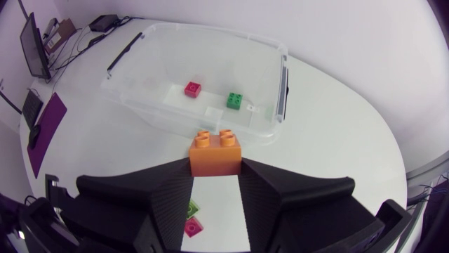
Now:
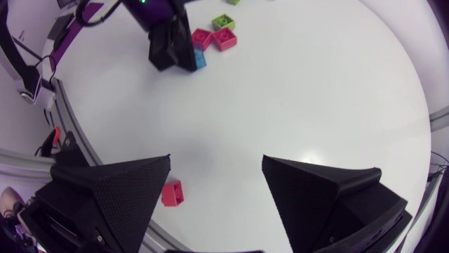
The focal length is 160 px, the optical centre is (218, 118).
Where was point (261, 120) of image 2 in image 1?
out of view
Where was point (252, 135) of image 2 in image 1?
out of view
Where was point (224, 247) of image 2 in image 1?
out of view
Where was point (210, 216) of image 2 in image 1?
out of view
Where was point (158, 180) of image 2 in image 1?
on the gripper
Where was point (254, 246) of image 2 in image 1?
out of view
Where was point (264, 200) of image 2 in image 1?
out of view
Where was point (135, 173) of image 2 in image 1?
on the gripper
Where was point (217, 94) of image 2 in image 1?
out of view
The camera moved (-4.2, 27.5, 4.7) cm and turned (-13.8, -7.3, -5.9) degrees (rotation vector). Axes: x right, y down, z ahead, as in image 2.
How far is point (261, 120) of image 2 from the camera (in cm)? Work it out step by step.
Same point in image 1: out of view, so can't triangulate
Depth by eye: about 22.8 cm
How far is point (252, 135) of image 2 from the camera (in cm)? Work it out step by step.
Same point in image 1: out of view, so can't triangulate
Depth by eye: about 22.5 cm
